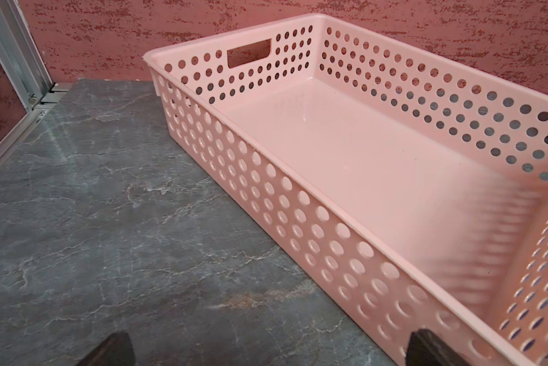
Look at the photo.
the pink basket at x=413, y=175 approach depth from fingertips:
19.9 cm
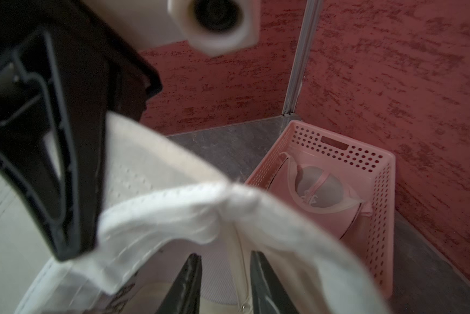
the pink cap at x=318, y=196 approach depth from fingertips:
29.1 cm
